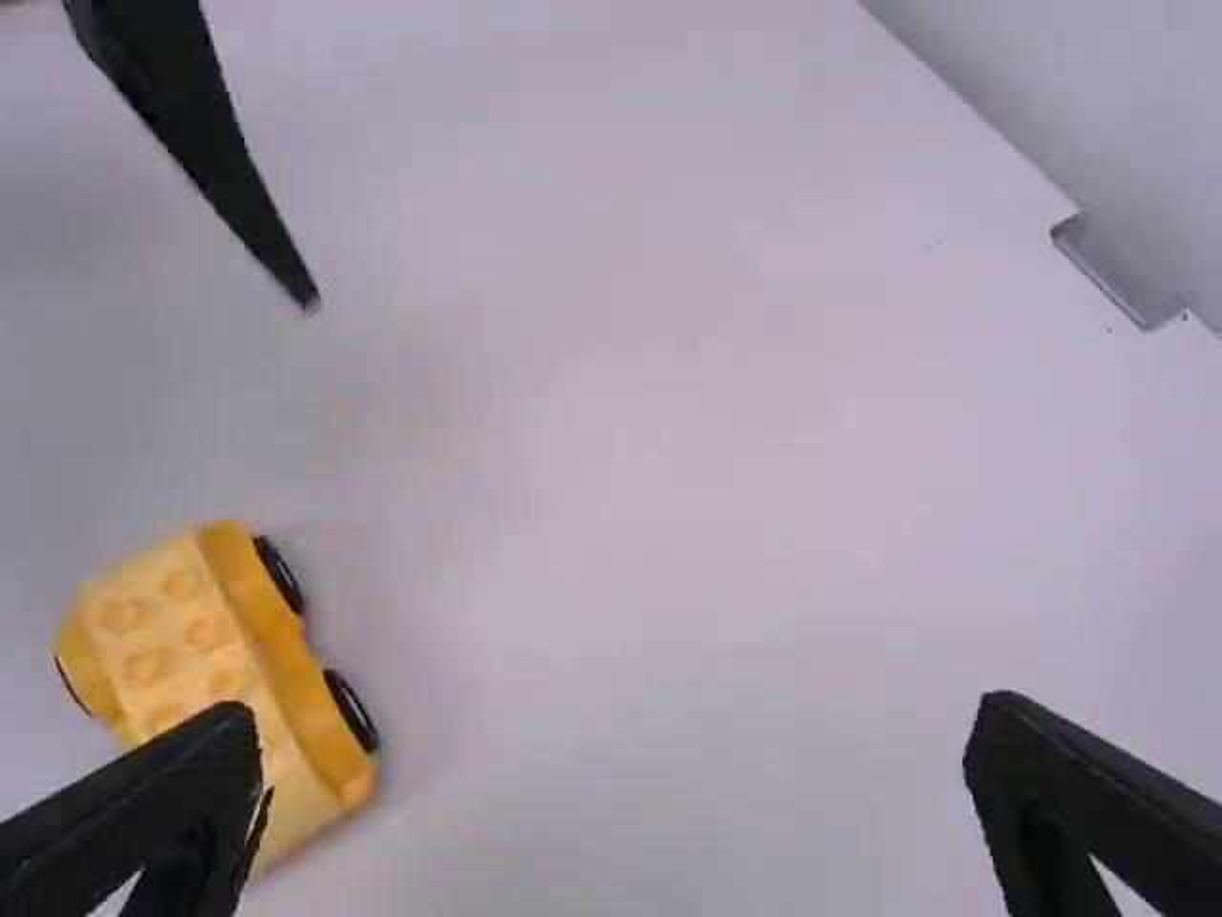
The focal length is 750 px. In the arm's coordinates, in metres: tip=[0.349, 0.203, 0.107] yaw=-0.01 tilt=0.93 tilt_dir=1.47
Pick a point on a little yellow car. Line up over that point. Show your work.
Little yellow car: at (193, 625)
Spot straight below the gripper: (563, 805)
Error right in the image ≈ -0.101 m
Error up in the image ≈ 0.041 m
Image right, in the arm's axes = (cos(yaw), sin(yaw)) = (cos(-0.01), sin(-0.01)) = (1.000, -0.010)
Image up, in the arm's axes = (-sin(yaw), cos(yaw)) = (0.010, 1.000)
Move = error right * image right + error up * image up = -0.101 * (1.000, -0.010) + 0.041 * (0.010, 1.000) = (-0.101, 0.042) m
Target = tip + move = (0.349, 0.203) + (-0.101, 0.042) = (0.248, 0.245) m
Distance to move = sqrt((-0.101)^2 + 0.042^2) = 0.109 m
Already lined up (within 0.02 m)? 0.109 >= 0.02, so no
